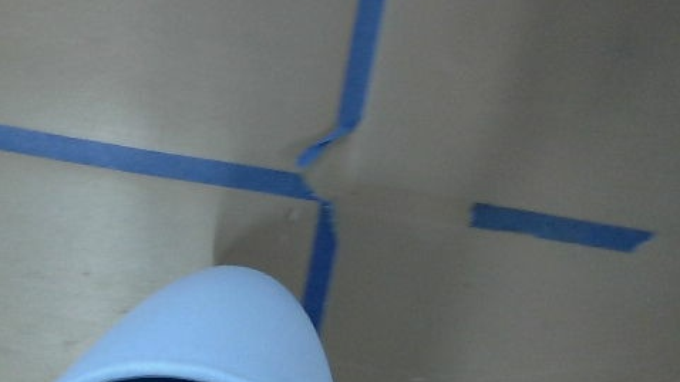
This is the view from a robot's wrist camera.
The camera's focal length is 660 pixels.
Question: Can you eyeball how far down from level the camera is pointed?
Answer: 81 deg

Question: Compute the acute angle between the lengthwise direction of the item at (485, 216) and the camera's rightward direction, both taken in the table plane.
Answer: 10 deg

